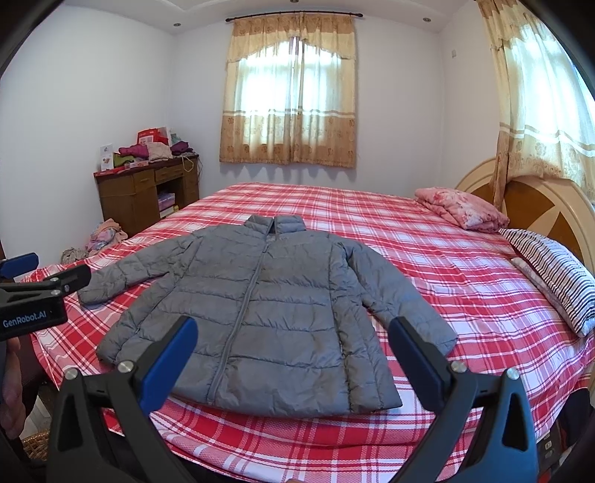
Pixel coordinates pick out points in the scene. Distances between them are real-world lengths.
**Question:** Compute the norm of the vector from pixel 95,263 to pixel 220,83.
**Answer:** 96.7 in

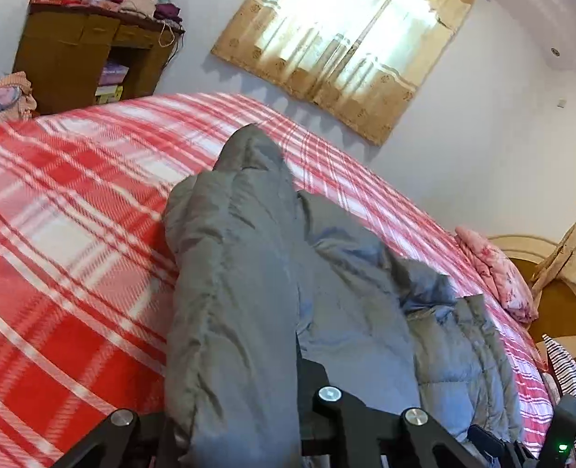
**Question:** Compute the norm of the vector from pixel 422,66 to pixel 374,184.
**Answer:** 59.2 in

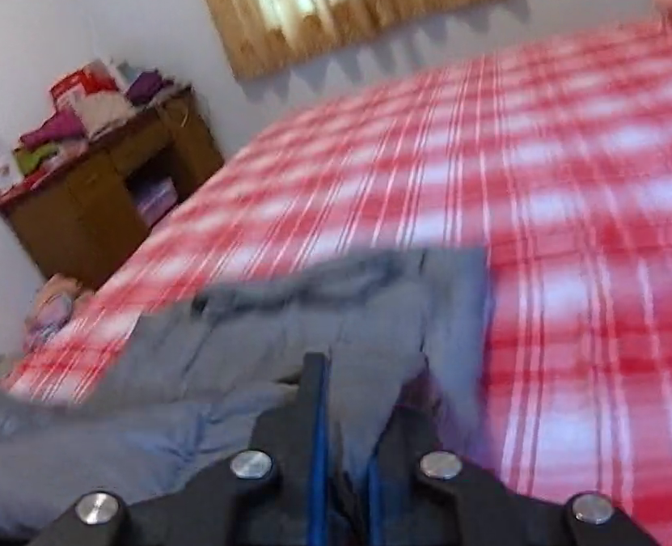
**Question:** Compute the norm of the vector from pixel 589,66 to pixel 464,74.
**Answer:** 16.0 in

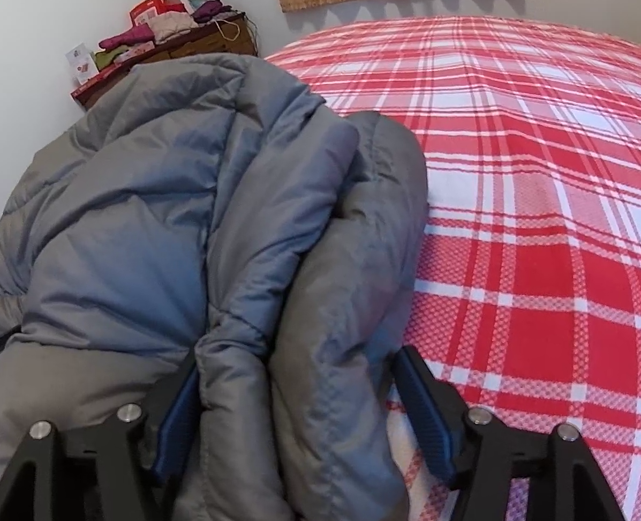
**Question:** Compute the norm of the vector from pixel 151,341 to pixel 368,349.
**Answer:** 3.0 in

